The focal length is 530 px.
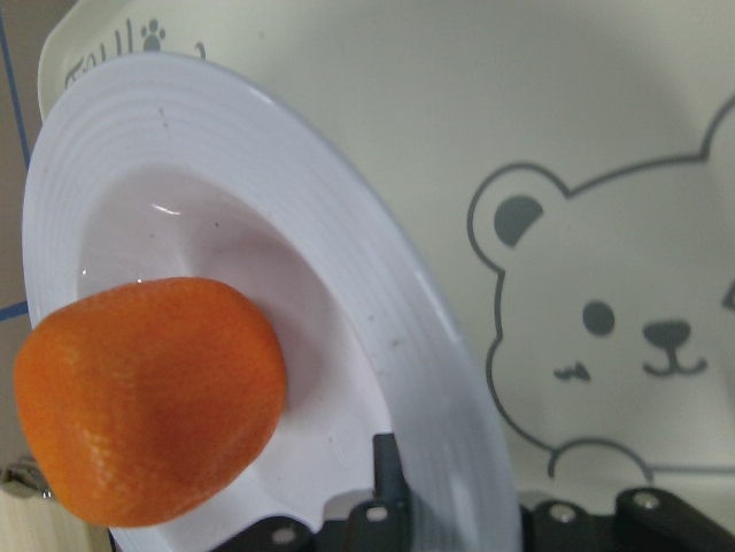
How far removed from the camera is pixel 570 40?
0.155 metres

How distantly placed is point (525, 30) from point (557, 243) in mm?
65

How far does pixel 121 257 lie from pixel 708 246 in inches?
7.33

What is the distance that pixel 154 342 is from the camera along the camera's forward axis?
0.139 m

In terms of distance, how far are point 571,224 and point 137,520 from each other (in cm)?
14.5

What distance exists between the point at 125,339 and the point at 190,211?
1.86 inches

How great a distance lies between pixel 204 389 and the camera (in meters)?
0.145

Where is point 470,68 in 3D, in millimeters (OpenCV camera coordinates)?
(33, -67, 173)

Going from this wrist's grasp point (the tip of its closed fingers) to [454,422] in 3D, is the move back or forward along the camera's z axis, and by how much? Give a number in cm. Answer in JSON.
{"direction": "back", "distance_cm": 5.0}

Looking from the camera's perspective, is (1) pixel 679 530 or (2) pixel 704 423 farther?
(2) pixel 704 423

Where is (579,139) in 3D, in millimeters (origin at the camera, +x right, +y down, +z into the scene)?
(62, -40, 157)

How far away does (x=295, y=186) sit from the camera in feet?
0.386

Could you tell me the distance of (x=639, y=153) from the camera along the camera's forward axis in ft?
0.487

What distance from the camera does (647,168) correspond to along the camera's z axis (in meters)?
0.148

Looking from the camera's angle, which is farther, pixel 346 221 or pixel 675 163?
pixel 675 163

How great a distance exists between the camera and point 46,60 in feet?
1.067

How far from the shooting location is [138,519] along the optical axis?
0.437 feet

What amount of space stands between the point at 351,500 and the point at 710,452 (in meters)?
0.106

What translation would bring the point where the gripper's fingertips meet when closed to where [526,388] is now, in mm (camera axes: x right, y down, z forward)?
(40, -21, 16)

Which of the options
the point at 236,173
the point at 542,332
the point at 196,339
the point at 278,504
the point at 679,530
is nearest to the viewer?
the point at 679,530

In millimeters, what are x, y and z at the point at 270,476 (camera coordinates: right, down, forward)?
(-38, 76, 202)

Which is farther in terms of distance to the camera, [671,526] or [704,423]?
[704,423]

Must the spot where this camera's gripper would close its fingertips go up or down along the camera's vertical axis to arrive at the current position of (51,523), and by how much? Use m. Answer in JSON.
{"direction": "down", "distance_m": 0.135}

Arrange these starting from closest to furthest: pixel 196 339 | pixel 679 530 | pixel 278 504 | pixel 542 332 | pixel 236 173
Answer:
pixel 679 530 → pixel 236 173 → pixel 196 339 → pixel 542 332 → pixel 278 504

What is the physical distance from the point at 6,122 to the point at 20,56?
0.171 ft

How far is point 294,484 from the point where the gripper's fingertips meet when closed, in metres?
0.055

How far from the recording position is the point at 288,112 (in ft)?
0.371
